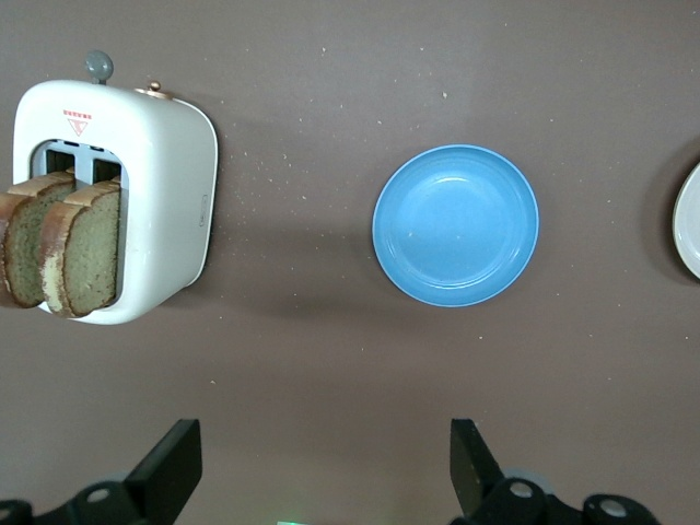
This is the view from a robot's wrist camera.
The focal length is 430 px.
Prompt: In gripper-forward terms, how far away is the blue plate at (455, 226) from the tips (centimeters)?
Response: 37.0cm

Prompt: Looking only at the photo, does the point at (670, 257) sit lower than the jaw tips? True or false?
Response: false

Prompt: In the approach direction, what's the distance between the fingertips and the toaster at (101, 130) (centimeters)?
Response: 20.9cm

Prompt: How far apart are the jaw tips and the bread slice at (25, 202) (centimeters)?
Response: 31.4cm

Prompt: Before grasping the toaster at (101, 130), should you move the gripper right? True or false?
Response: false

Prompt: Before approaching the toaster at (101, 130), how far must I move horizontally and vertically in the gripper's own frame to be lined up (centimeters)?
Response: left 20.6cm, up 16.1cm

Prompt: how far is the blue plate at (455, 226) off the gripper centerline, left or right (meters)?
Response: right 0.136m

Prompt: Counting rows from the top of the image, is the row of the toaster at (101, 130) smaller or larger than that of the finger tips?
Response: smaller

